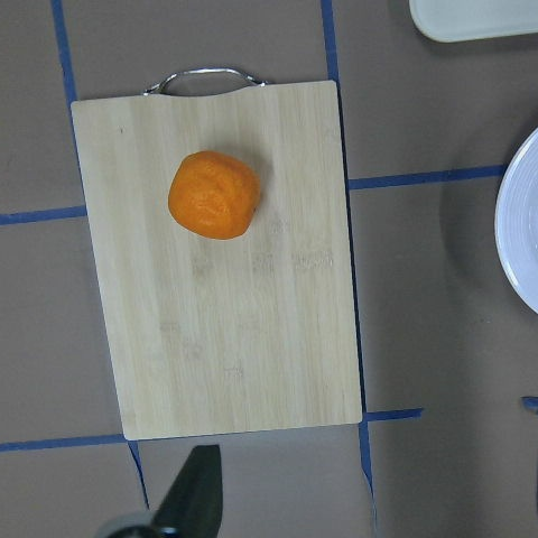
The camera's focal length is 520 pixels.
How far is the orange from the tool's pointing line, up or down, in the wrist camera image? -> Offset is 3.4 inches up.
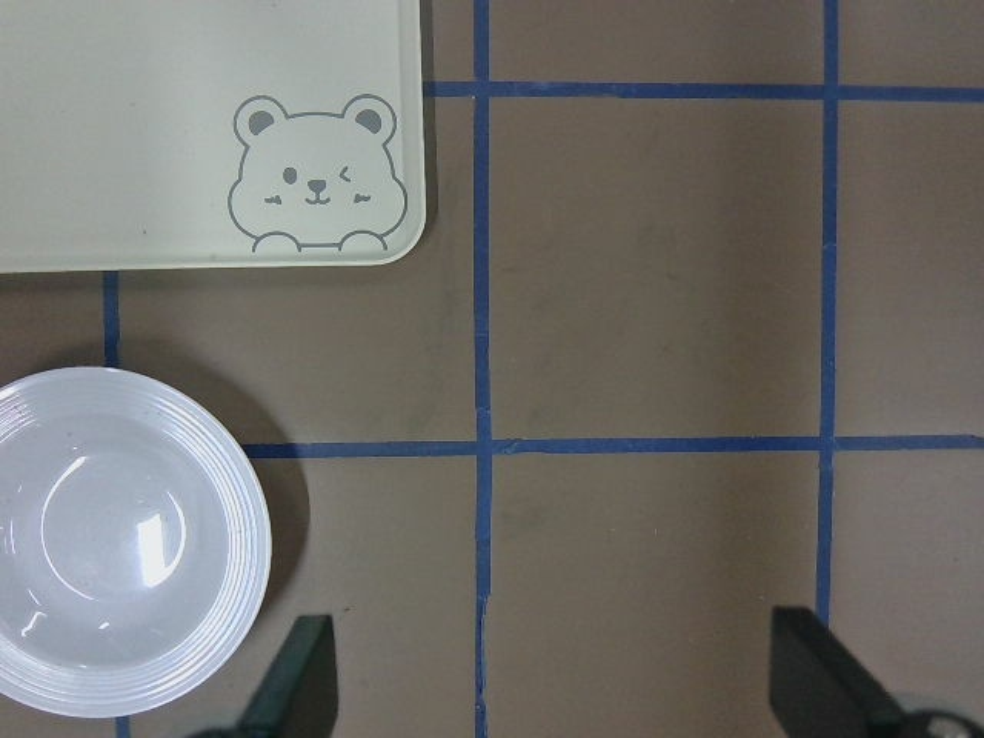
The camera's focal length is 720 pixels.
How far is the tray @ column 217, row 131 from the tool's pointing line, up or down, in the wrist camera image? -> Offset is 7.0 inches up.
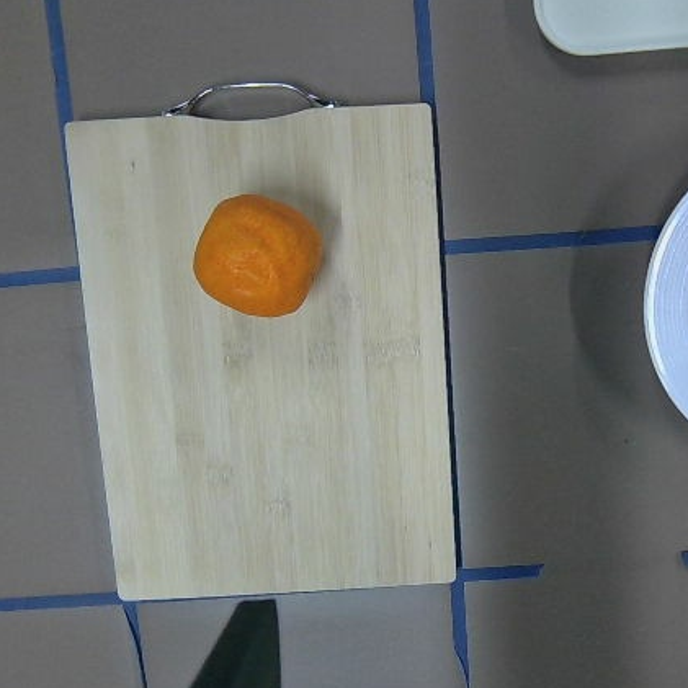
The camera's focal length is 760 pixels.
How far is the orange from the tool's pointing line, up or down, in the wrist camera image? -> Offset is 3.2 inches up.
